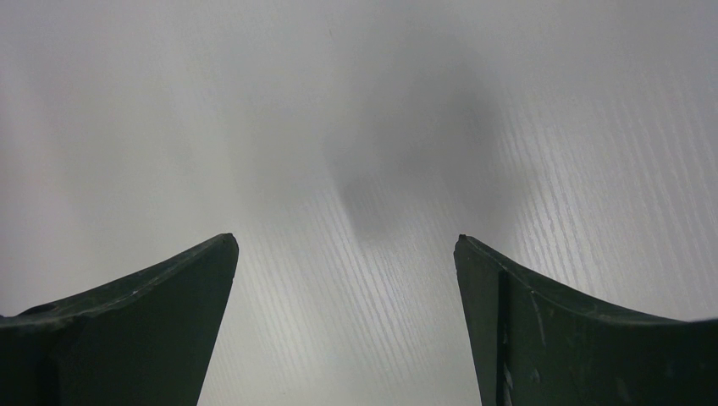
Is the surface at (543,379) set back farther from the camera than the surface at (275,309)?
a. No b. Yes
-> a. No
distance from camera to the surface at (414,192)?
a. 1.8 inches b. 7.8 inches c. 16.2 inches d. 3.7 inches
-> b. 7.8 inches
What is the distance between the surface at (372,162) and the surface at (414,192), measured point to point?
a. 1.1 inches b. 0.6 inches
-> a. 1.1 inches
